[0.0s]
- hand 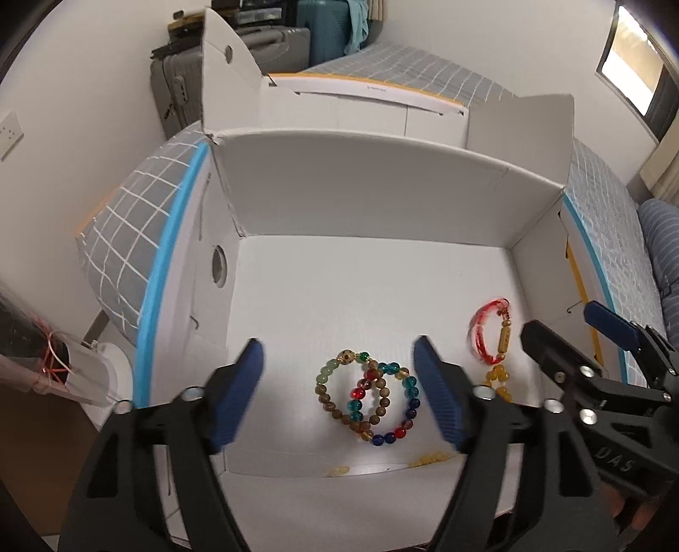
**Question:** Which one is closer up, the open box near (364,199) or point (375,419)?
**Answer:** Point (375,419).

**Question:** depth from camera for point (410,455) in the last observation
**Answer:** 17.4 cm.

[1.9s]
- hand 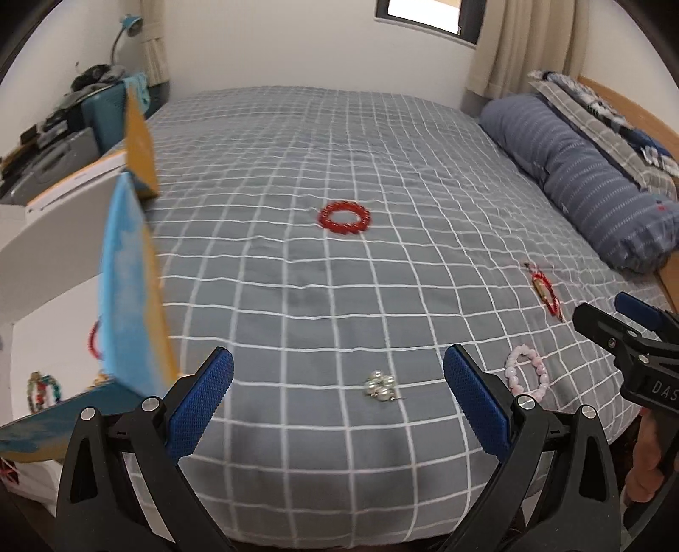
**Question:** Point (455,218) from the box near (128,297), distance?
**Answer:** 44.4 cm.

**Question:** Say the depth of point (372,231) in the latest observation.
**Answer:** 34.5 cm.

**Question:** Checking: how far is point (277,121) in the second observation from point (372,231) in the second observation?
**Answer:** 61.4 cm.

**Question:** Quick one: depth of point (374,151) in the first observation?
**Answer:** 16.8 cm.

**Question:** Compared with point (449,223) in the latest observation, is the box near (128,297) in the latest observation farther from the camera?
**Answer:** No.

